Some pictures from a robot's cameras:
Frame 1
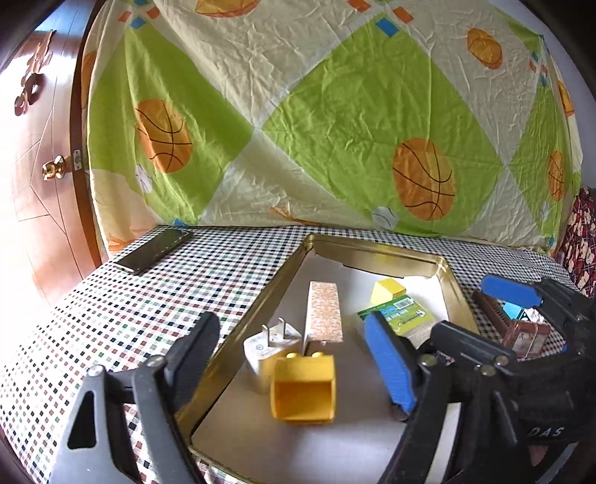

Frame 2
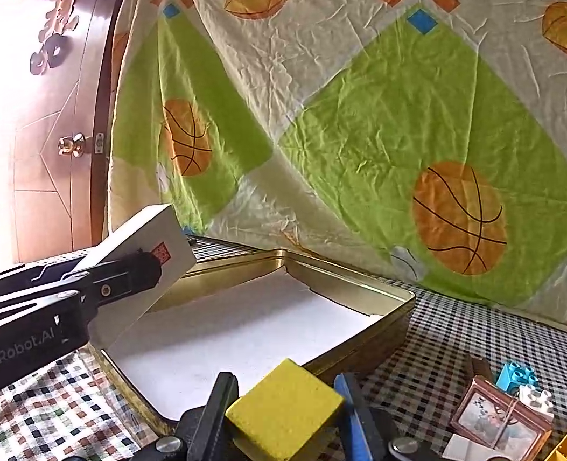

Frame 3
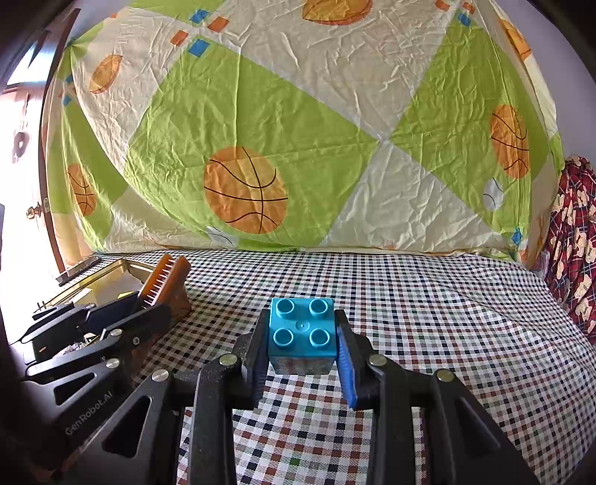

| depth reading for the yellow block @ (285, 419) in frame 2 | 0.082 m |
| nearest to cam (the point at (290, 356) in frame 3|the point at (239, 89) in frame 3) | the point at (290, 356) in frame 3 |
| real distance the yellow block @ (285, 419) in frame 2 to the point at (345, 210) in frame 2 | 0.464 m |
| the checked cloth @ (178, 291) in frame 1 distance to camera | 0.268 m |
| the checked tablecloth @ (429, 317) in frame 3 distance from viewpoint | 0.247 m |
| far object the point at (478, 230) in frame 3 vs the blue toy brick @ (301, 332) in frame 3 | the point at (478, 230) in frame 3 |
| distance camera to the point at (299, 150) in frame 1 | 0.372 m |
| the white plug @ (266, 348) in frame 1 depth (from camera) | 0.135 m |
